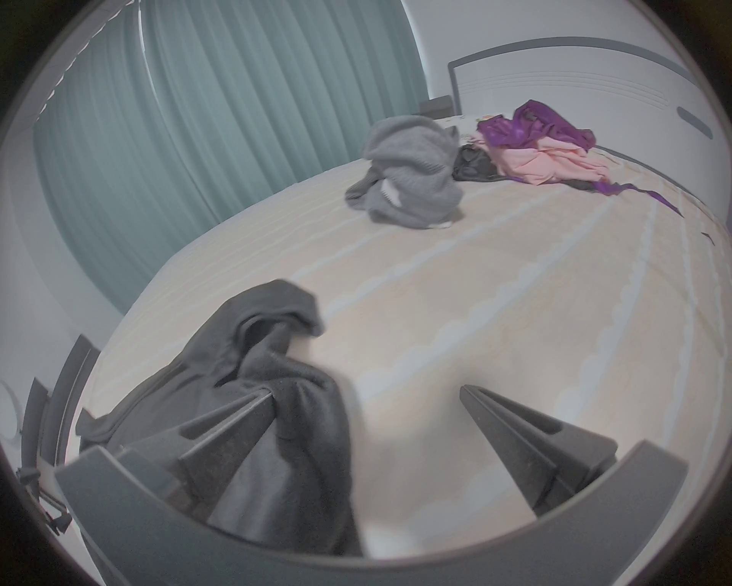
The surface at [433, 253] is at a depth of 0.176 meters.
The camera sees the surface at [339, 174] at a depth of 0.660 meters.
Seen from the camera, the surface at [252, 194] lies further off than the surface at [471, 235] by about 0.936 meters.
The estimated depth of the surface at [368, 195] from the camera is 0.274 meters.
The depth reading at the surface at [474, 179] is 0.286 meters.
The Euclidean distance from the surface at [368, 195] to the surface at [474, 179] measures 0.192 meters.
